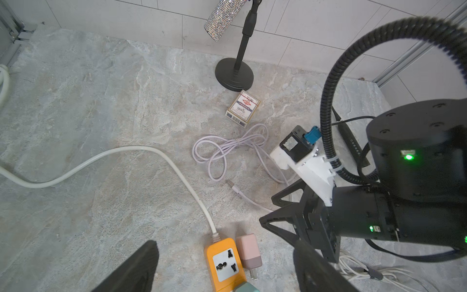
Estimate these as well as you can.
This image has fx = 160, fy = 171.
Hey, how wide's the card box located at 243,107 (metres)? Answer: ~0.058 m.
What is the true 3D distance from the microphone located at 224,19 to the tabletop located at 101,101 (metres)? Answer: ~0.293 m.
